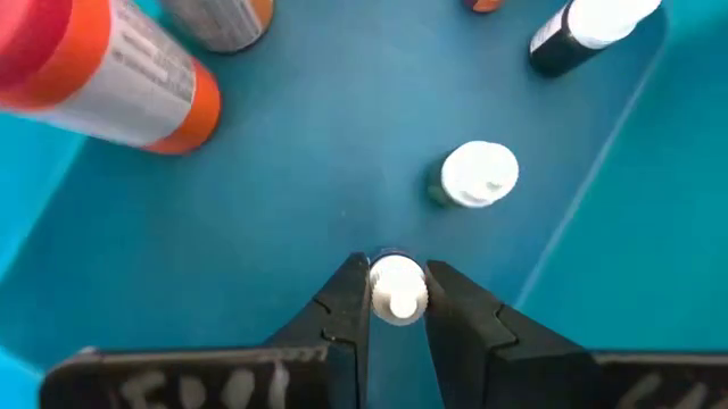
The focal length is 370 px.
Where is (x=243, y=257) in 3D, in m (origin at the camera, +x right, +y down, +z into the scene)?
(-0.044, 0.018, 0.131)

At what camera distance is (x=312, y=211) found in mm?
132

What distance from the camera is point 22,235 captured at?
12.7 centimetres

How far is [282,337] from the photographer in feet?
0.200

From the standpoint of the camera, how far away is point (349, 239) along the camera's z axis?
133 millimetres

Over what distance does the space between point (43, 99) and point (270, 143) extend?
69 millimetres

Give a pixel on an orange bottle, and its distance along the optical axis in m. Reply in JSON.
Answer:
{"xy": [125, 74], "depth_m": 0.078}

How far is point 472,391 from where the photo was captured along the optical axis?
0.203ft

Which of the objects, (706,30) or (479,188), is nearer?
(479,188)

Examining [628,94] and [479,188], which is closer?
[479,188]

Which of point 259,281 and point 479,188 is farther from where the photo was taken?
point 259,281

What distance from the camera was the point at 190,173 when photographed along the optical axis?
0.426 ft

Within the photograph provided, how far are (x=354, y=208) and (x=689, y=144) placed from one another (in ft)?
0.344

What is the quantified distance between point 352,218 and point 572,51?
9.1 centimetres

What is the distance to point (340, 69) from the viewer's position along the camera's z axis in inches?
5.18

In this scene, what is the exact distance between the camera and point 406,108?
0.436ft

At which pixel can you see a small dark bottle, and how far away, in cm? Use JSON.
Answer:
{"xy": [397, 289], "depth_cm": 8.7}

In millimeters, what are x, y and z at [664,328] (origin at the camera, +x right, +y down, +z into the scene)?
(71, 29, 87)

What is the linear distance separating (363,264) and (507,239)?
6.5 centimetres
